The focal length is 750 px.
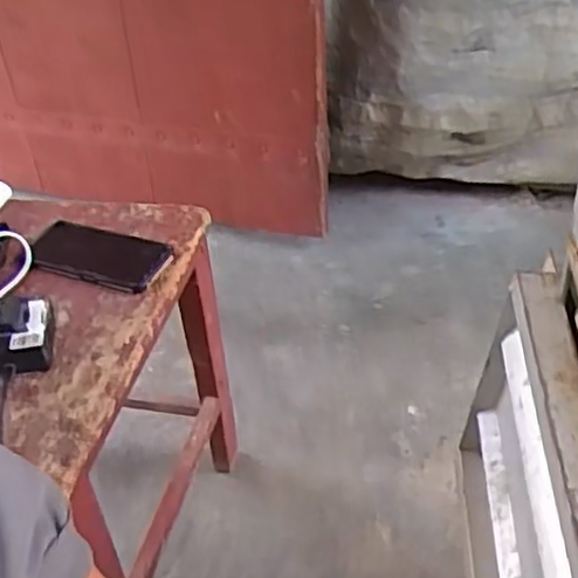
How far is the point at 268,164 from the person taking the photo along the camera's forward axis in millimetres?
1785

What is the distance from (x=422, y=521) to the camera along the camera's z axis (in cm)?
115.2

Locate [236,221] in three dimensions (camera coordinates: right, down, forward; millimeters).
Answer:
(-133, -172, 1923)

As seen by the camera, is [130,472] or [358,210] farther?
[358,210]

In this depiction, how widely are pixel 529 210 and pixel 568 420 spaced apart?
1.606m

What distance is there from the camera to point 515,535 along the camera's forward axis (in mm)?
729

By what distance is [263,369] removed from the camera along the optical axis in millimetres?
1477

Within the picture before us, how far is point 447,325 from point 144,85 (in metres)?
0.875

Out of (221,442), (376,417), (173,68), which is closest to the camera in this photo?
(221,442)

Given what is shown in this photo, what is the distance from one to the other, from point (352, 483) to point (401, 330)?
16.98 inches

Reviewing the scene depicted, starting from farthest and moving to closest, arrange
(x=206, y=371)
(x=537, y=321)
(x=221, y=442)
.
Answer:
(x=221, y=442), (x=206, y=371), (x=537, y=321)

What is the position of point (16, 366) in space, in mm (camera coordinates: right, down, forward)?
(-268, 77, 736)

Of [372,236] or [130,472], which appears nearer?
[130,472]

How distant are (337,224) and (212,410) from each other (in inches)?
44.64

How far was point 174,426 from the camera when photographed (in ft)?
4.365

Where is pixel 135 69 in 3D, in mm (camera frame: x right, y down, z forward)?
(-344, -491, 1679)

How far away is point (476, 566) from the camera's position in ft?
2.693

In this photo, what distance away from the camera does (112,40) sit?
5.333 feet

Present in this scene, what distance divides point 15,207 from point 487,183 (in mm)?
1443

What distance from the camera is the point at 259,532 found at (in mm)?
1176

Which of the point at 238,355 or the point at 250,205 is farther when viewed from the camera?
the point at 250,205

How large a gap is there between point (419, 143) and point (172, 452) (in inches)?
42.95

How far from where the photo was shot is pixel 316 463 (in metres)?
1.286
